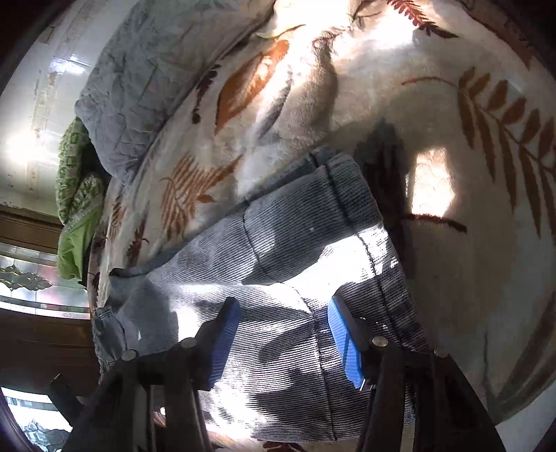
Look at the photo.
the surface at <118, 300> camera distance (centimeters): 28.7
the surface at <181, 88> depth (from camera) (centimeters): 29.6
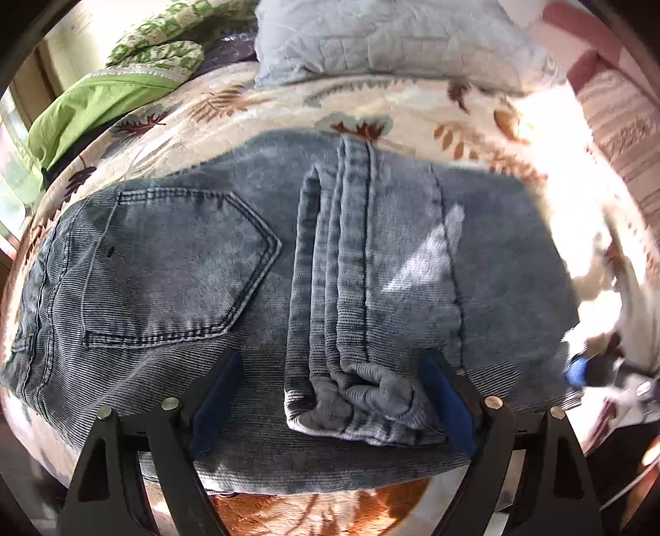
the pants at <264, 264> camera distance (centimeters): 13.7
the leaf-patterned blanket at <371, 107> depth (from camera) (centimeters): 26.3
